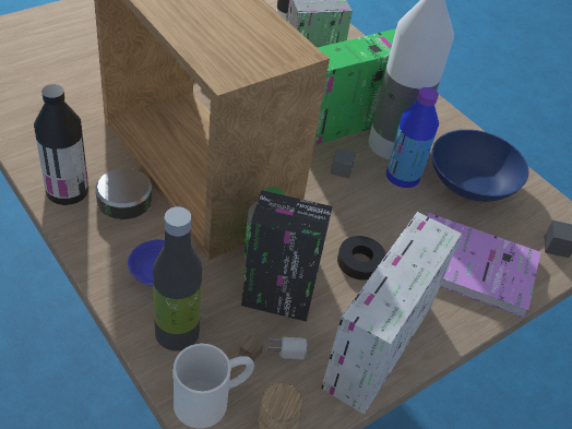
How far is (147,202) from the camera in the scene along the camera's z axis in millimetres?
1139

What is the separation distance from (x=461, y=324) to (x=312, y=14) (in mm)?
591

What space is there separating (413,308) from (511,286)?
11.49 inches

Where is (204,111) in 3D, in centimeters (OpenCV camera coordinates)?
(-14.2, -17.9, 130.6)

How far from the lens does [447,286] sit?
3.646 ft

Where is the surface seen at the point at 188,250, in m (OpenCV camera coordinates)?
(-0.114, 0.042, 0.871)

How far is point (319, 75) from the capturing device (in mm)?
965

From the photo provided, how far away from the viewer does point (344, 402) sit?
96.4 centimetres

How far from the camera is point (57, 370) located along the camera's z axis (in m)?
1.73

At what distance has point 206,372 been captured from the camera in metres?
0.94

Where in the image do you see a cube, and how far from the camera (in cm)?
(343, 163), 122.9 cm

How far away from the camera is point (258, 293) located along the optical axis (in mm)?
1021

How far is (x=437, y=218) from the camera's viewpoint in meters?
1.18

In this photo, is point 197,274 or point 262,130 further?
point 262,130

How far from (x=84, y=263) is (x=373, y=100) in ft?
1.84

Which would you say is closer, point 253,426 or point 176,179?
point 253,426

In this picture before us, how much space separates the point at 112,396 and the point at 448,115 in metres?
0.97

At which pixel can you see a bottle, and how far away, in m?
(177, 284), 0.886 m

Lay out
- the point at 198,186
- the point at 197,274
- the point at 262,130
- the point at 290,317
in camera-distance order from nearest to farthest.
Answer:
the point at 197,274
the point at 262,130
the point at 290,317
the point at 198,186
